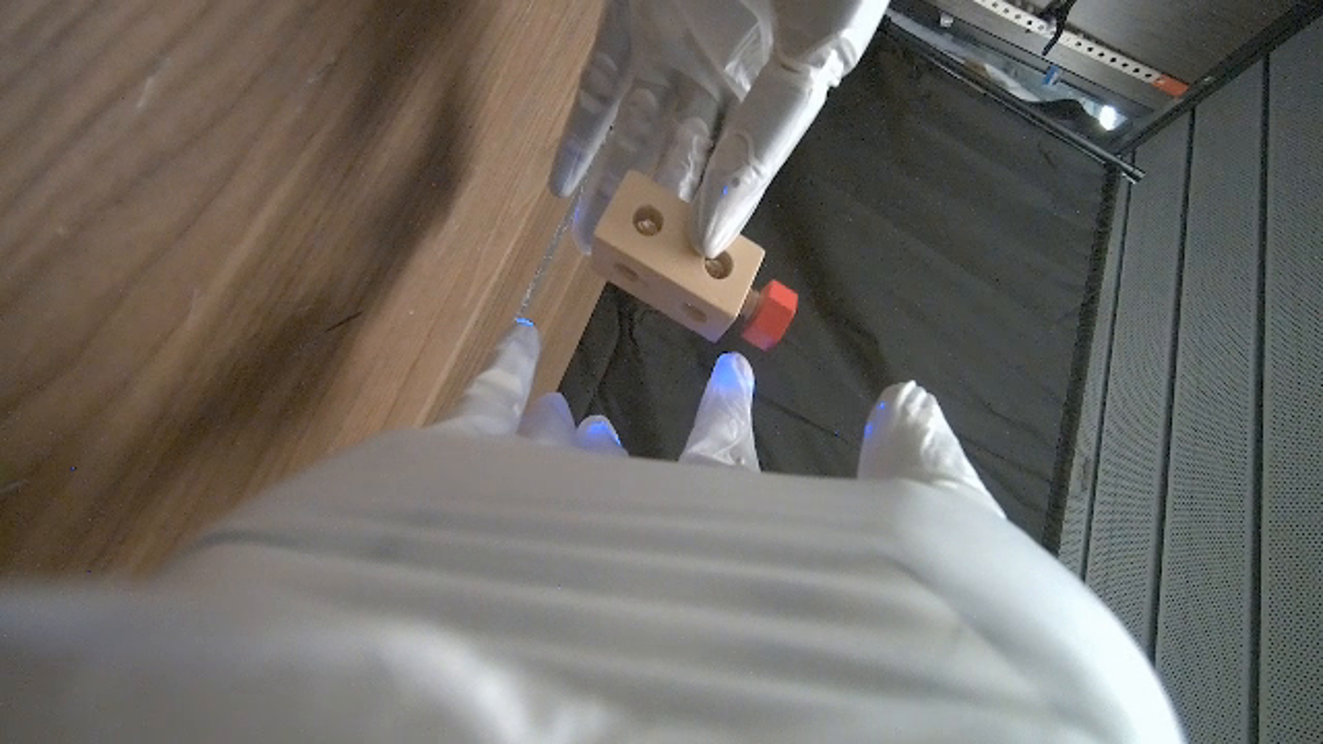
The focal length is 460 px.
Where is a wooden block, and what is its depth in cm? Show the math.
Position in the image: (691, 286)
Edge pixels: (605, 215), (745, 299)
Size in pixels = sqrt((745 - 605)^2 + (299 - 215)^2) = 163 px
Actual size: about 6.1 cm
Distance = focal length * actual size / size in pixels = 460 * 6.1 / 163 = 17.2 cm
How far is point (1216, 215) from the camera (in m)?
1.41
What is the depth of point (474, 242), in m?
0.30
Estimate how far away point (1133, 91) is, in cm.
169.6
